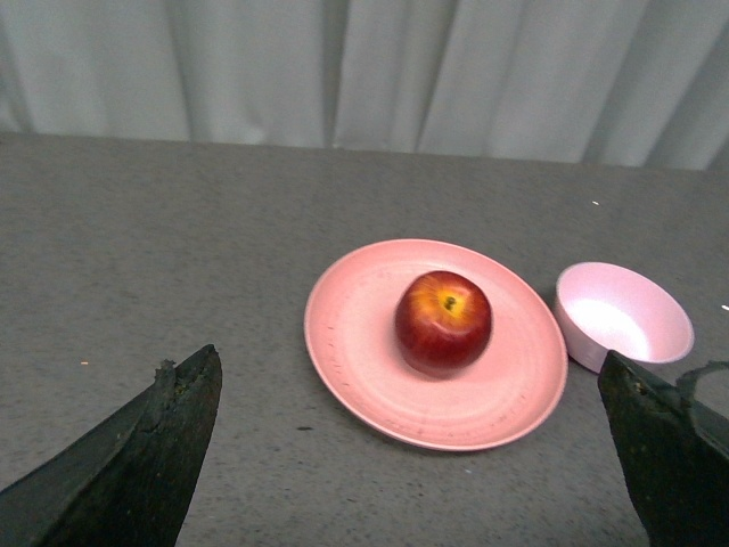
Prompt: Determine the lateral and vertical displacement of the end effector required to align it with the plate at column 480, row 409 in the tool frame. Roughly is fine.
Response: Move 8 centimetres to the right and 21 centimetres down.

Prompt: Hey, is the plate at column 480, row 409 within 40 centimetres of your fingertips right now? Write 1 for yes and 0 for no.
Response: 1

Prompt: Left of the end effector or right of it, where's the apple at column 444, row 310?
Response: Right for the apple at column 444, row 310.

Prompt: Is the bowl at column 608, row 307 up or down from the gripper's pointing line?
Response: In the tool frame, pointing straight at the bowl at column 608, row 307 requires the gripper to move down.

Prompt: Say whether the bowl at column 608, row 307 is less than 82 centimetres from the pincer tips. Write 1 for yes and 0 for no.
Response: 1

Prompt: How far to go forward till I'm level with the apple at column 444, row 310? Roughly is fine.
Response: Roughly 21 centimetres ahead of the tips.

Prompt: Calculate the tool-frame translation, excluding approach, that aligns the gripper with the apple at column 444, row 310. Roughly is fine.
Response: To center the apple at column 444, row 310 on the tool axis, the gripper moves 5 centimetres to the right and 13 centimetres down.

